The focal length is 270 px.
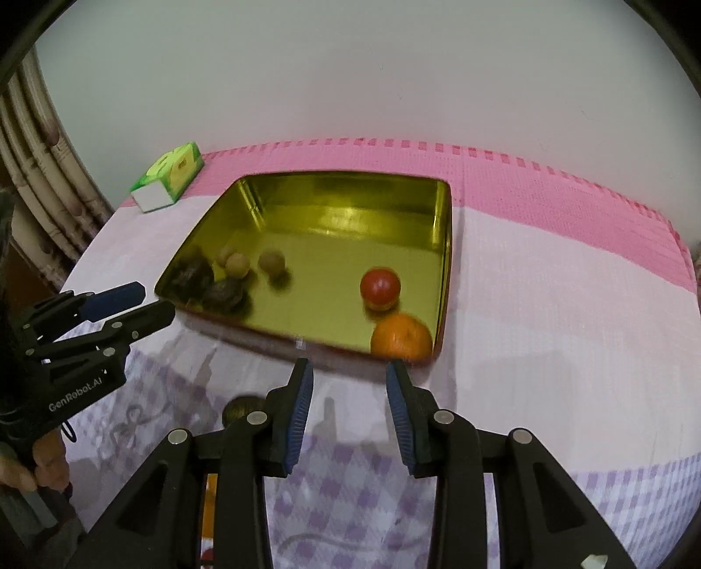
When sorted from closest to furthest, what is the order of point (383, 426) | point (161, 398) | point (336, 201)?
point (383, 426)
point (161, 398)
point (336, 201)

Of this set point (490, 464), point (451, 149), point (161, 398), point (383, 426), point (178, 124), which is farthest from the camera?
point (178, 124)

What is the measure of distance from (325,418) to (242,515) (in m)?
0.137

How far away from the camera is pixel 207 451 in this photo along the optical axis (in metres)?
0.065

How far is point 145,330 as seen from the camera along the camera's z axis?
129 millimetres

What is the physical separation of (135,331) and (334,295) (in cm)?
15.7

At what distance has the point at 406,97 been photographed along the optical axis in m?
0.306

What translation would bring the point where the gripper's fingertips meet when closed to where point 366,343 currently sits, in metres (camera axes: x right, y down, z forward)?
(0.012, -0.002, 0.072)

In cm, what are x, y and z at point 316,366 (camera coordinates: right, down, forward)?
(-2.4, 5.0, 19.1)

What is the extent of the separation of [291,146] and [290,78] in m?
0.126

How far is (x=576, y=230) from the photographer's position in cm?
23.3

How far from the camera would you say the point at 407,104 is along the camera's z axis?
1.034 feet

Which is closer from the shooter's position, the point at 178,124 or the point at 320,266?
the point at 320,266

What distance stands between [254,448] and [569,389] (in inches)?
8.64

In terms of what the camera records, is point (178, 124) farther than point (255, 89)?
Yes

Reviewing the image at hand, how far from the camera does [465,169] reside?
308mm

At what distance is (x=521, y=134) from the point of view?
28.2 centimetres

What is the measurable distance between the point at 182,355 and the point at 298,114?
401 millimetres

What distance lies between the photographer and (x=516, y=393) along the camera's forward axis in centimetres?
16.0

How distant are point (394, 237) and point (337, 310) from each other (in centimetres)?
9.4

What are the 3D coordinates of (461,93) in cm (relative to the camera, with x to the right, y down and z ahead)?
(15.6, -28.6, 27.2)

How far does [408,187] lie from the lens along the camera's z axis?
0.781ft

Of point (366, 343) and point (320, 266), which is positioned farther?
point (320, 266)

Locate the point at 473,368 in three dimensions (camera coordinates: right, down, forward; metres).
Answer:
(0.090, 0.051, 0.176)

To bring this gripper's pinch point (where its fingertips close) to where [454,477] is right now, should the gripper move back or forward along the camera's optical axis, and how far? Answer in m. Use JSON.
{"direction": "back", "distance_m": 0.077}

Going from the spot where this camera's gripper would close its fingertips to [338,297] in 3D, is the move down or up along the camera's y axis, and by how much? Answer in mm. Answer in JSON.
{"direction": "up", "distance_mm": 37}

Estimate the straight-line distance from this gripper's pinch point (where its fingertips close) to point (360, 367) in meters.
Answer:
0.062
